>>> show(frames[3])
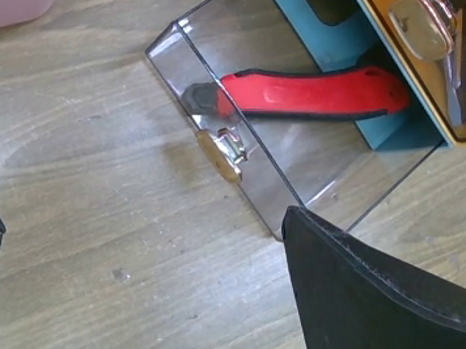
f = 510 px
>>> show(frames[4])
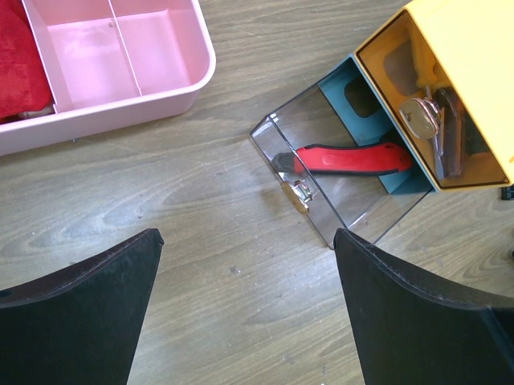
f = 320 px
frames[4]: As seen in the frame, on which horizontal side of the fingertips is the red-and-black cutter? Right
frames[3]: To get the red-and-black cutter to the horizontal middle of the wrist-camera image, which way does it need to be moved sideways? Left
